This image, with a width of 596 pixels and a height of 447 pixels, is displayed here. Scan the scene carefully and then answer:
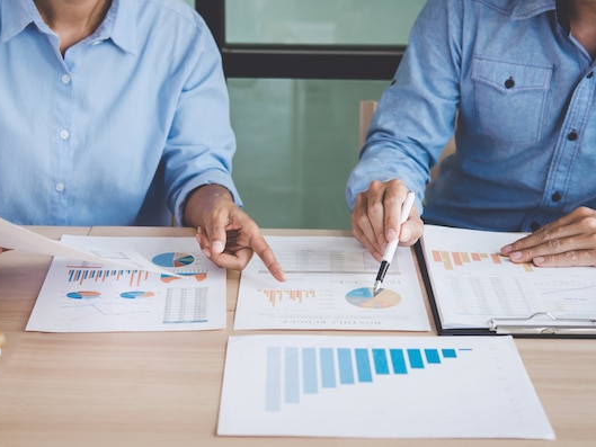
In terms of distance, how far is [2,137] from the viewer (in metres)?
1.41

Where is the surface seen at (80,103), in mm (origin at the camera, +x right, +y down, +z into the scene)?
(-420, -233, 1439)

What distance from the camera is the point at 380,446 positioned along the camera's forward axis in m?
0.81

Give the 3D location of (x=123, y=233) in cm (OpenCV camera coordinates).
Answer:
(-31, 2, 133)

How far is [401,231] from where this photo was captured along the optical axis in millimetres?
1208

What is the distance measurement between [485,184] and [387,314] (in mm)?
699

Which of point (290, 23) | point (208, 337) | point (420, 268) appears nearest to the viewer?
point (208, 337)

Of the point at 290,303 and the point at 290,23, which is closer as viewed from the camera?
the point at 290,303

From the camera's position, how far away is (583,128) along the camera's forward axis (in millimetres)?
1505

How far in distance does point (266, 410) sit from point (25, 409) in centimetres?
28

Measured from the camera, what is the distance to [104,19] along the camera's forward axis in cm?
143

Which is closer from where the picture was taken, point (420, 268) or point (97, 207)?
point (420, 268)

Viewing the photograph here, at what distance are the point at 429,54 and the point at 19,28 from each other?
81cm

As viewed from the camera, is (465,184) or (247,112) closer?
(465,184)

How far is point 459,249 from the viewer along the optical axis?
4.11ft

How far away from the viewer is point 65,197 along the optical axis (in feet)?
4.85

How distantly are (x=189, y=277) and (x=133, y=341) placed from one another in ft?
0.62

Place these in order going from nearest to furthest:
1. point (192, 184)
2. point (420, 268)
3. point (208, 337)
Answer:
point (208, 337) → point (420, 268) → point (192, 184)

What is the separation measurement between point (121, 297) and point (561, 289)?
0.66 meters

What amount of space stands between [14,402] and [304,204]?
206 cm

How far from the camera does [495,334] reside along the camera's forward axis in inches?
40.3

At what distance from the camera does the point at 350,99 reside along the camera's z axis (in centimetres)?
272

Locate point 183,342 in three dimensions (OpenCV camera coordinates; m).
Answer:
(-0.15, 0.16, 1.00)
